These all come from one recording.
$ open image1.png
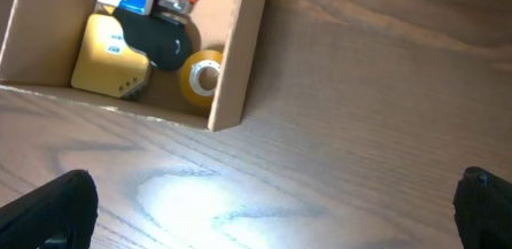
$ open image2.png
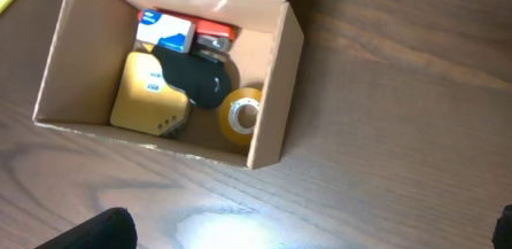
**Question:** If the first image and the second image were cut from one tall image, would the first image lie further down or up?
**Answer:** down

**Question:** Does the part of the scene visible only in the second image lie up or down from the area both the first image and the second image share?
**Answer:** up

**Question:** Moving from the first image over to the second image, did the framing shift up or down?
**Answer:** up

